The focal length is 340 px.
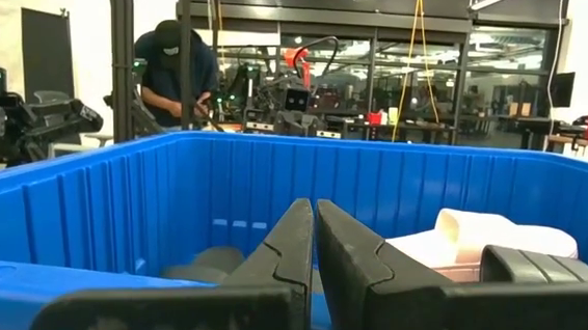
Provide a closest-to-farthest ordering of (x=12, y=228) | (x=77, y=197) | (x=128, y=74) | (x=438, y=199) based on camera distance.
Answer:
(x=12, y=228), (x=77, y=197), (x=438, y=199), (x=128, y=74)

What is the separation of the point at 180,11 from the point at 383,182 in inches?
67.72

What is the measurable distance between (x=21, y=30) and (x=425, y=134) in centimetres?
507.1

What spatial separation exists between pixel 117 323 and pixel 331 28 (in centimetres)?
571.1

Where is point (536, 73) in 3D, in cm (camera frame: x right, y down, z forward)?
(358.5, -136.1, 497.1)

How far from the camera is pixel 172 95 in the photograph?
1994 millimetres

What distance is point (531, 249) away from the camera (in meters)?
0.367

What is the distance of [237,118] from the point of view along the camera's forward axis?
210.9 cm

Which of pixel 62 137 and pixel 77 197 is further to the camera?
pixel 62 137

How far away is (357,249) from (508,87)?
602.5 cm

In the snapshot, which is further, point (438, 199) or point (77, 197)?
point (438, 199)

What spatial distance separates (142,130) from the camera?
29.54 inches

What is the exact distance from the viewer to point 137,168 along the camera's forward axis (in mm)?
387

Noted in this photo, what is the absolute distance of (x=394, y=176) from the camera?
1.652 feet

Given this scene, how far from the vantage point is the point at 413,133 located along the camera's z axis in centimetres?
516.0

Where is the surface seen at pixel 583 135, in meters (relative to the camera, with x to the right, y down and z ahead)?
(2.759, -0.284, 3.233)

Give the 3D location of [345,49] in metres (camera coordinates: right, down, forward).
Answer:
(0.805, -1.824, 5.268)

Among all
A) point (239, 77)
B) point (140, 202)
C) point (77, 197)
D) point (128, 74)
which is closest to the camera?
point (77, 197)

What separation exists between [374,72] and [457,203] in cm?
499.4

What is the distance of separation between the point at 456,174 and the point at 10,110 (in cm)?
90.9

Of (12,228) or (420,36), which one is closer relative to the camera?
(12,228)

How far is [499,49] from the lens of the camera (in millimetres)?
5054

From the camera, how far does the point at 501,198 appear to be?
0.497 meters
